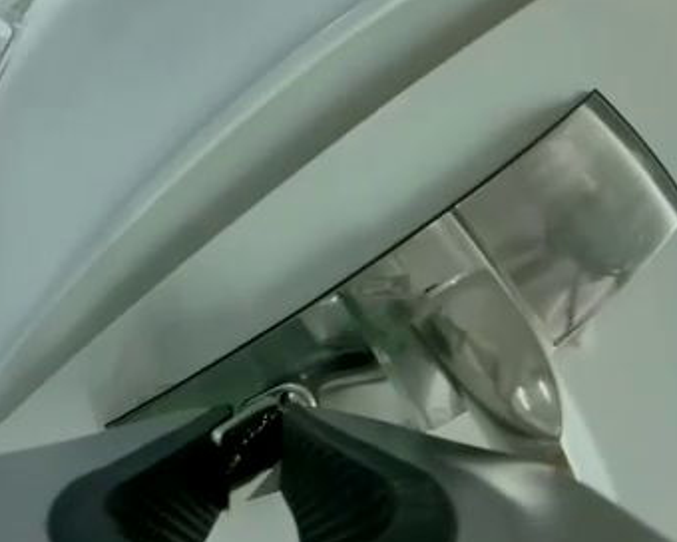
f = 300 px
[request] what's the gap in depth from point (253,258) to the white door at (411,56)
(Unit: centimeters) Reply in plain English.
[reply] Seen from the camera, the white door at (411,56) lies further off than point (253,258) by about 3.7 cm.
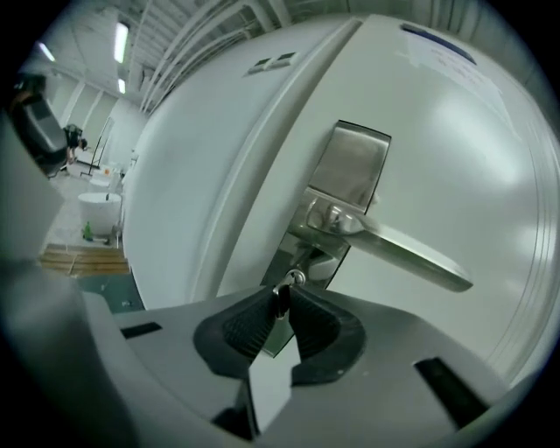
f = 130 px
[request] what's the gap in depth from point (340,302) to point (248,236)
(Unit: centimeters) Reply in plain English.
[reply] Seen from the camera, point (248,236) lies further off than point (340,302) by about 9.8 cm.
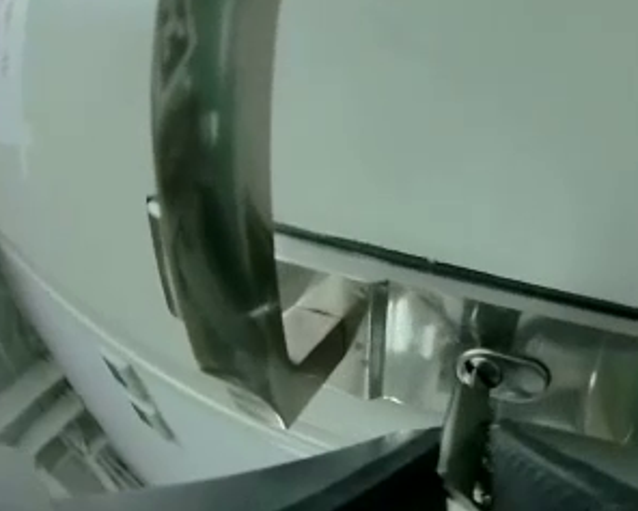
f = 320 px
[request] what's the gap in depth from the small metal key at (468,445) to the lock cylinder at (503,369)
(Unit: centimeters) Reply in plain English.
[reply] Seen from the camera, the lock cylinder at (503,369) lies further off than the small metal key at (468,445) by about 2.6 cm.
